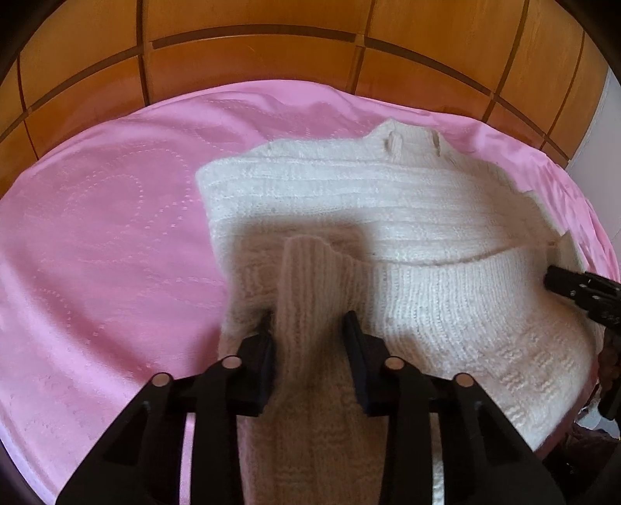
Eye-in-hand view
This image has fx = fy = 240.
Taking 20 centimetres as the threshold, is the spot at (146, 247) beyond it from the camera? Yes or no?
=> no
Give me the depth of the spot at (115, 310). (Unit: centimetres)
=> 11.3 centimetres
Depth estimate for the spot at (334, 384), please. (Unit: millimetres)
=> 107 millimetres
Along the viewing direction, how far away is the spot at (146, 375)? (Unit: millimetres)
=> 98 millimetres
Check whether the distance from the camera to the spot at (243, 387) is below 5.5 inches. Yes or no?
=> yes
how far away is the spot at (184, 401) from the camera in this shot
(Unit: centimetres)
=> 6.3 centimetres
